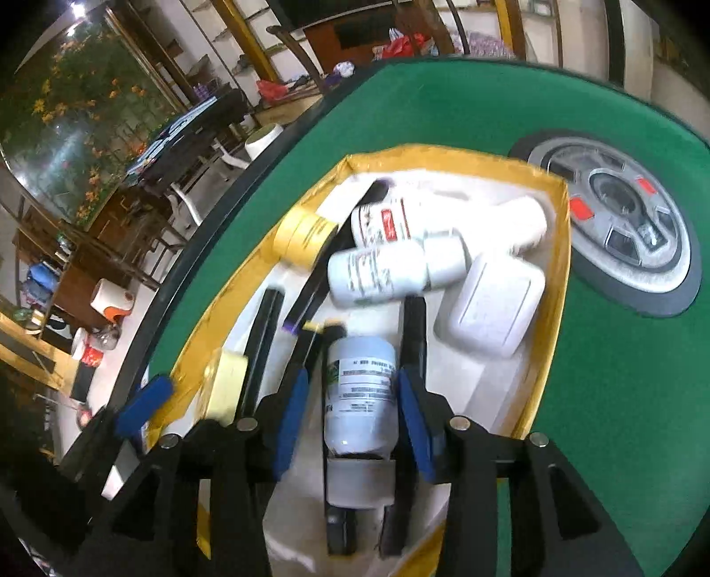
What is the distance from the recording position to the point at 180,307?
0.846ft

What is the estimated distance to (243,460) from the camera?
0.061 m

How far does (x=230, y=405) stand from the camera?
0.153 metres

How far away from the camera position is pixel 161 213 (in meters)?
1.545

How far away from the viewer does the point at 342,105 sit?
0.376 m

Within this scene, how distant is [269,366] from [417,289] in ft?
0.367

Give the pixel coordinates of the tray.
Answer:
[550,320]

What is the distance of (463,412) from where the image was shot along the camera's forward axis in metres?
0.128

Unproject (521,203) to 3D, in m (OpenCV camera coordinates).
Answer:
(0.104, -0.059, 0.139)

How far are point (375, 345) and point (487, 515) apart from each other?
98mm

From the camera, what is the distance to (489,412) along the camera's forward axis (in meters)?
0.121

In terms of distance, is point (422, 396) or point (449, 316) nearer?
point (422, 396)

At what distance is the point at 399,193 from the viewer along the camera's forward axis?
0.673 ft

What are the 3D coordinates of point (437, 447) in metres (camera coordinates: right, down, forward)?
(0.025, 0.045, 0.072)

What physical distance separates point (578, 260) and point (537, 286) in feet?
0.259

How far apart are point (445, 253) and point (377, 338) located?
0.199 feet

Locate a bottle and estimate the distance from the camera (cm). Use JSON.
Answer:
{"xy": [360, 391], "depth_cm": 12.3}

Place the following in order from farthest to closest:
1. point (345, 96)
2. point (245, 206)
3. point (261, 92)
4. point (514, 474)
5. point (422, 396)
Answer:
point (261, 92)
point (345, 96)
point (245, 206)
point (422, 396)
point (514, 474)
